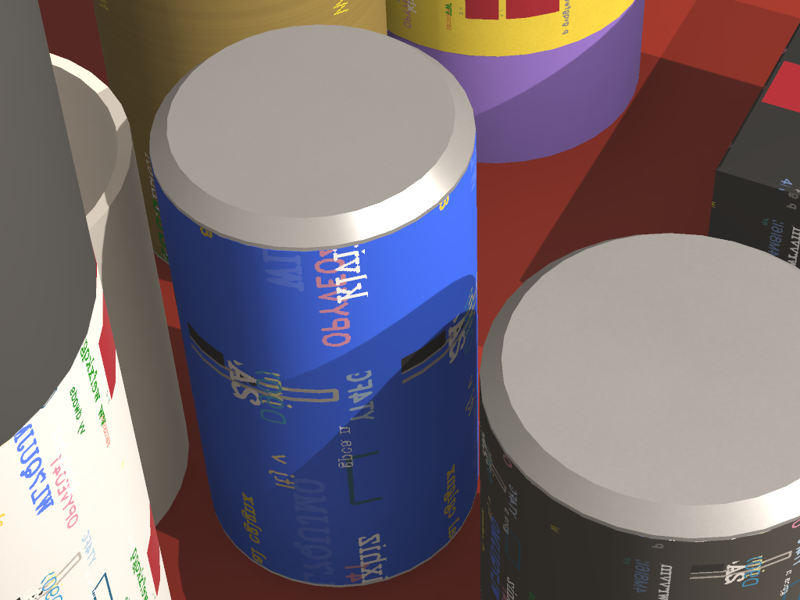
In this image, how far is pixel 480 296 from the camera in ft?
1.668

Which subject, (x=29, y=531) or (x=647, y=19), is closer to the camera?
(x=29, y=531)

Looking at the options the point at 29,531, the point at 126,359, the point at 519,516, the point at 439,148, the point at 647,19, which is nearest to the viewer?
the point at 29,531

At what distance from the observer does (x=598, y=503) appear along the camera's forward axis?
12.87 inches

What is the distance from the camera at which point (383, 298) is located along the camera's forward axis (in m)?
0.372

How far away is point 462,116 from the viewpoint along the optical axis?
377 mm

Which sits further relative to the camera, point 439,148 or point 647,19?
point 647,19

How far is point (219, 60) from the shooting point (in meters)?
0.390

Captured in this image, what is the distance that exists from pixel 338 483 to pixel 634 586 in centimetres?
9.4

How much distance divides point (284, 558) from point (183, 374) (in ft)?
0.247

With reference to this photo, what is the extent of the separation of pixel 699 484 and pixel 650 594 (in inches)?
0.96

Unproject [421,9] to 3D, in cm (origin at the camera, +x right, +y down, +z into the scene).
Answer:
(0.6, -7.9, 50.9)

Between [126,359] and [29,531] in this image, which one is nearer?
[29,531]

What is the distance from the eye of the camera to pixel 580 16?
0.512 meters

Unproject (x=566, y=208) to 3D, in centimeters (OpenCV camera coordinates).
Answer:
(4.7, -2.6, 53.0)

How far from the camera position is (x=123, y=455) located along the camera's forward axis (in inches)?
12.71

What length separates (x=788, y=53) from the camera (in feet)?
1.480

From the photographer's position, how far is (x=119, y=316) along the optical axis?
0.408 metres

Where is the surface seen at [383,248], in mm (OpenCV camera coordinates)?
(-3, -10, 362)

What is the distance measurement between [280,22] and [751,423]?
16.7 centimetres

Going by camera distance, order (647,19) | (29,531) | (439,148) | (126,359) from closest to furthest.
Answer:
(29,531), (439,148), (126,359), (647,19)

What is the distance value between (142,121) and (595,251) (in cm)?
15.6

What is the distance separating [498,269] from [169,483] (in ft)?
0.372
